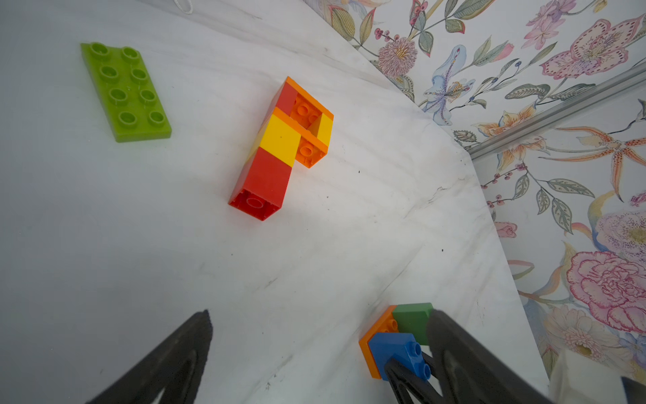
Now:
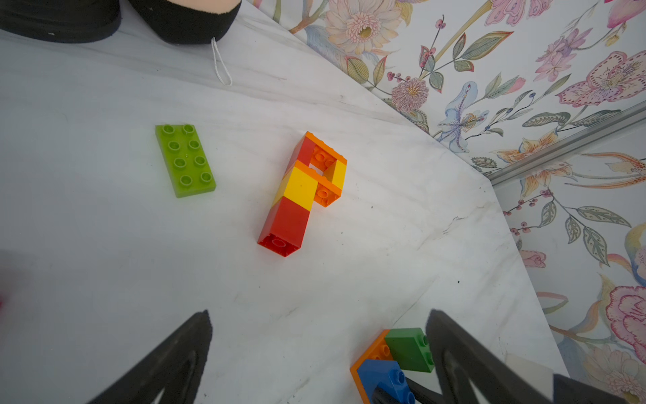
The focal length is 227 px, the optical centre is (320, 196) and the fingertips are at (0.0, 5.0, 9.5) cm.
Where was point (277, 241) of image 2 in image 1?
[253, 201]
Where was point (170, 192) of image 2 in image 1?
[106, 132]
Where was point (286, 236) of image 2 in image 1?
[264, 193]
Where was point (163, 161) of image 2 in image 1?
[94, 90]
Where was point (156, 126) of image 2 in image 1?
[82, 44]
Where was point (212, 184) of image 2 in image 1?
[166, 129]
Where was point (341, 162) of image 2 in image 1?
[326, 116]
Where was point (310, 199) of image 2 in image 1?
[292, 156]
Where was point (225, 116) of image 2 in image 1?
[184, 49]
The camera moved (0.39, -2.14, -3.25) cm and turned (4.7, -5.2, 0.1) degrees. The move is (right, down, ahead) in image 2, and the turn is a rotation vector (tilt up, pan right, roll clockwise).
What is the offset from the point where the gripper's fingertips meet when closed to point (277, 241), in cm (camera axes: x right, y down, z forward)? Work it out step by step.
Same point in image 1: (253, 201)
Lens distortion: small, but non-square pixels can throw off triangulation
Estimated depth ≈ 21.3 cm
Right of the camera ≈ -4.0 cm
Down from the camera ≈ 4.0 cm
Offset = (right, down, depth) - fingertips = (-4.0, 4.0, 21.3) - (0.0, 5.0, 9.5) = (-4.0, -1.0, 11.8) cm
Between the fingers? no
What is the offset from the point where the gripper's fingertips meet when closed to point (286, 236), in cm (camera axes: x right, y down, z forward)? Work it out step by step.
Same point in image 1: (264, 193)
Lens distortion: small, but non-square pixels can throw off triangulation
Estimated depth ≈ 20.0 cm
Right of the camera ≈ -3.0 cm
Down from the camera ≈ 3.2 cm
Offset = (right, down, depth) - fingertips = (-3.0, 3.2, 20.0) - (0.0, 5.0, 9.5) = (-3.0, -1.8, 10.5) cm
Between the fingers? no
